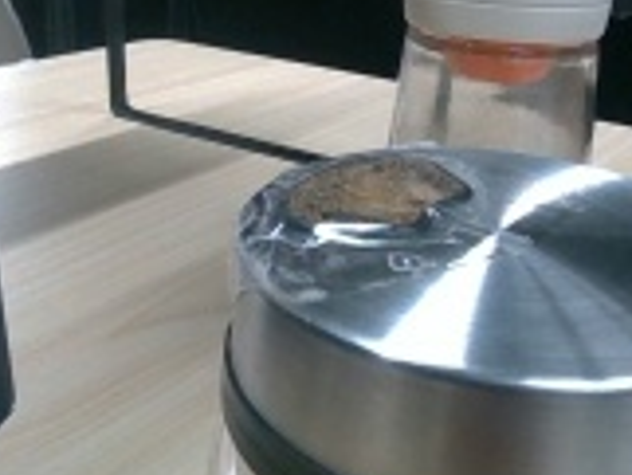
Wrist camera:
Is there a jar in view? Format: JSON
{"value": true}
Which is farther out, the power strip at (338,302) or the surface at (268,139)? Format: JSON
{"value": null}
